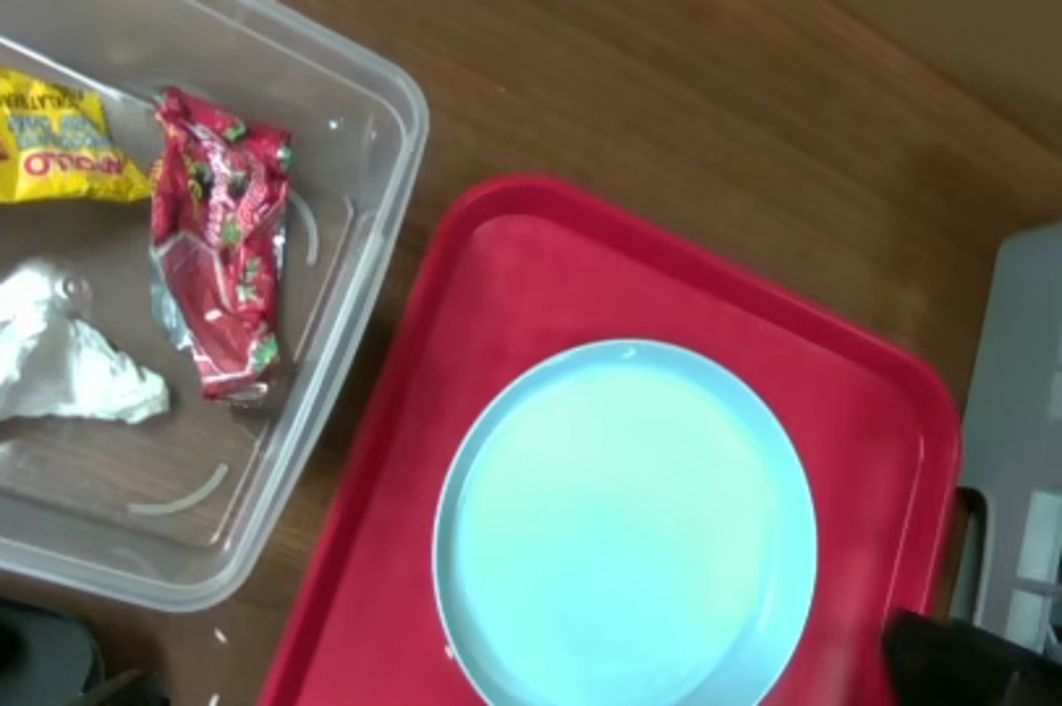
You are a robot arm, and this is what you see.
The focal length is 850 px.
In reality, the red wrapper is 1.8 in wide.
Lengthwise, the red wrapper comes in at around 4.3 in.
